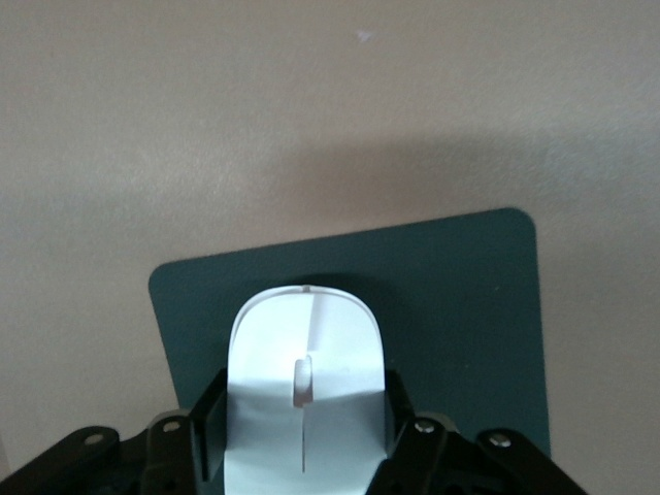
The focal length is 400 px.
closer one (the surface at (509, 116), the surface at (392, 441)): the surface at (392, 441)
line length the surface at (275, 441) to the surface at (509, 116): 14.7 cm
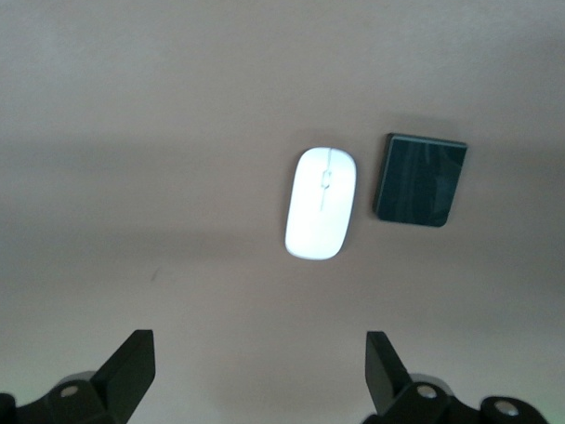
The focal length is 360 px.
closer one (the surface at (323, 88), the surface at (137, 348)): the surface at (137, 348)
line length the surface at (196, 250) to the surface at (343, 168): 17.1 cm
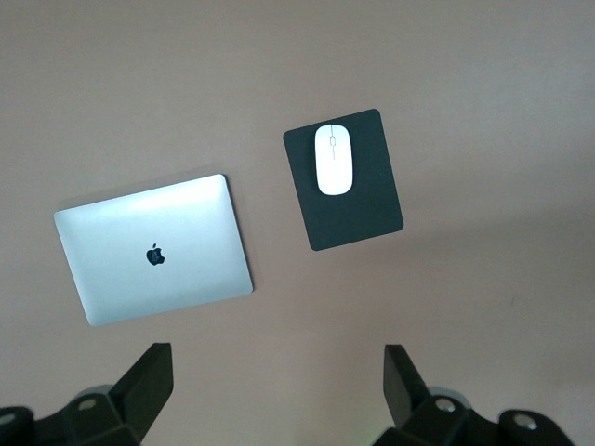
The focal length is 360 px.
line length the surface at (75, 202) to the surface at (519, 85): 76.9 cm
